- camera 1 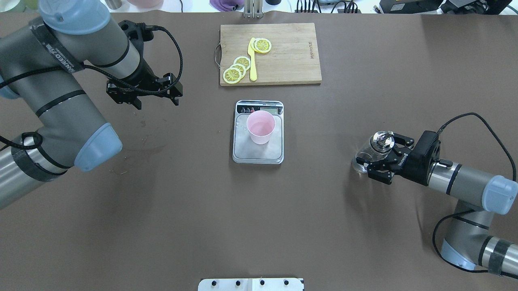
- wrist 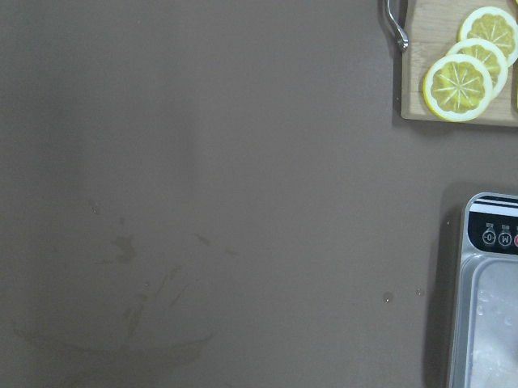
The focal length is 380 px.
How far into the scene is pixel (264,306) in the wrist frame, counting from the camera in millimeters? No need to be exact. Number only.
325

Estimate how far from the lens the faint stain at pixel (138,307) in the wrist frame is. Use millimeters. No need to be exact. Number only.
317

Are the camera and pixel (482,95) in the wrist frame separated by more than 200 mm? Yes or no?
Yes.

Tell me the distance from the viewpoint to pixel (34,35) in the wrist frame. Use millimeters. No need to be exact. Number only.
318

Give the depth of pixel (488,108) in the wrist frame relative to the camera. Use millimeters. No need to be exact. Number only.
328

